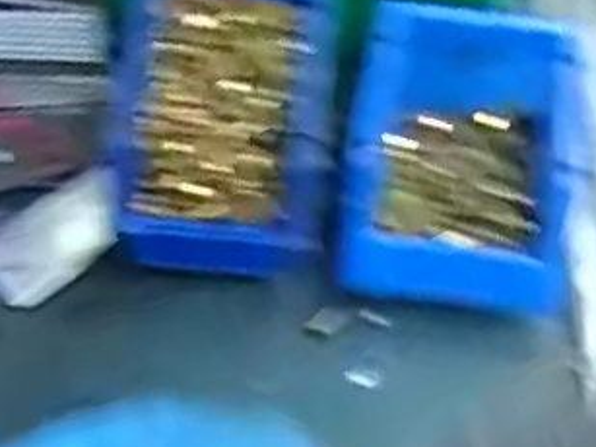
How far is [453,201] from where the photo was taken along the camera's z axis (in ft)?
1.970

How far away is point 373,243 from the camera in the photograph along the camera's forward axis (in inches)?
21.96

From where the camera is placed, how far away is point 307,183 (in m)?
0.554

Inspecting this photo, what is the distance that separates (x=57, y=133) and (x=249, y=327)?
16.1 cm

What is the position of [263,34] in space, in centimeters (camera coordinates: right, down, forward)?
(-1.9, -10.1, 61.2)

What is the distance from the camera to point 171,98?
58.5 cm

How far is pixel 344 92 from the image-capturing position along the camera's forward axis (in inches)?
23.76

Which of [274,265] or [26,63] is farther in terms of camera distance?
[26,63]

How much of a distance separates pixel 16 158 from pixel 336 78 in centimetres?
18.1

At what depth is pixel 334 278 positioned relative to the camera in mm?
547

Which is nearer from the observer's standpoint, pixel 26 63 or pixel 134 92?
pixel 134 92

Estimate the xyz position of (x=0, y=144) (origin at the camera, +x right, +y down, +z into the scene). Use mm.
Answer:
(-163, -43, 623)

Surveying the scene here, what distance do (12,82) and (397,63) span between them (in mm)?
219

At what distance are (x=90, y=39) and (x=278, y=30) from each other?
12.3 cm

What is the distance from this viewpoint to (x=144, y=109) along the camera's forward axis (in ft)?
1.915

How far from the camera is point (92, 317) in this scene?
576 mm

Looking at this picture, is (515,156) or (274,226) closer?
(274,226)

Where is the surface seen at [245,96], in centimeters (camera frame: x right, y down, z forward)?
(-2.7, -6.6, 59.6)

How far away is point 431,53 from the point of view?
609 millimetres

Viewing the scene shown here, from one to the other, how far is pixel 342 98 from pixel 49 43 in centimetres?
18.3

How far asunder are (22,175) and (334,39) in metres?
0.185
